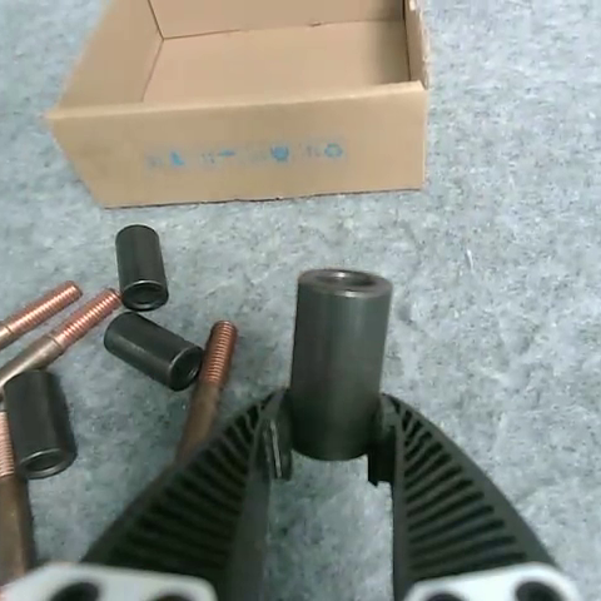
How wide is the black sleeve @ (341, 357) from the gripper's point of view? 1.8 cm.
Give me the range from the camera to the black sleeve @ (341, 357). 10.6 cm.
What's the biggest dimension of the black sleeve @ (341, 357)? 3.8 cm.
